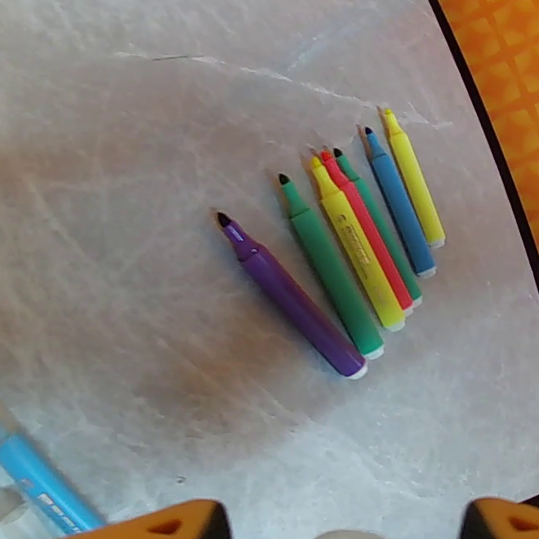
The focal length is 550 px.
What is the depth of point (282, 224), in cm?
31.5
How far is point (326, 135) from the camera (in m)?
0.379
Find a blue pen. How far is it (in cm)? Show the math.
Pixel: (384, 166)
Edge pixels: (367, 128), (429, 276)
Apparent size = sqrt((429 - 367)**2 + (276 - 128)**2) = 160 px
True size ~ 12.2 cm
Distance = focal length * true size / apparent size = 550 * 12.2 / 160 = 41.9 cm
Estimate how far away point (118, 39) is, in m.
0.256
